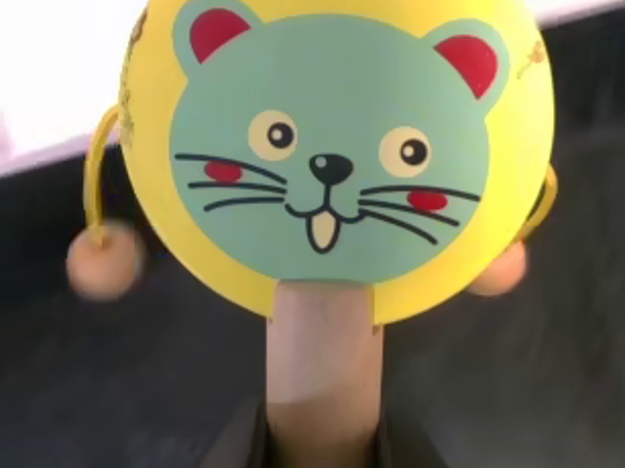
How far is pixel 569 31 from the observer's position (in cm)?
29.7

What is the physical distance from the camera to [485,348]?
264 mm

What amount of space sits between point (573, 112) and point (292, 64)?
0.823ft

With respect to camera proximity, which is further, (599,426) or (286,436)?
(599,426)

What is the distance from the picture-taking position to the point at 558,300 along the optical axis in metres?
0.268

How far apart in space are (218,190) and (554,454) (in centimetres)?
22.4

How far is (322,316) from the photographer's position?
76 millimetres

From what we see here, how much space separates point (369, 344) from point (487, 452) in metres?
0.198

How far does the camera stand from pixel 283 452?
8.1 centimetres

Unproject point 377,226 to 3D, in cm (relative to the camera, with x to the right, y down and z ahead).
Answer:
(0.7, -0.1, 7.3)

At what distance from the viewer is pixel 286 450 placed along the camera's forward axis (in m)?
0.081

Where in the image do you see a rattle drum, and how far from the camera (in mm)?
(334, 100), 69 mm

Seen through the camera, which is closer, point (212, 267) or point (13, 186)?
point (212, 267)

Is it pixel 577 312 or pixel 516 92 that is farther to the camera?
pixel 577 312

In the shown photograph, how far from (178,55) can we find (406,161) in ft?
0.087

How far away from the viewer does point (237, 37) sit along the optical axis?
69 millimetres

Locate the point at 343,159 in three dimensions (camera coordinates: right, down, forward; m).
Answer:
(0.003, -0.008, 0.070)

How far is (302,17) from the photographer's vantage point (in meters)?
0.068
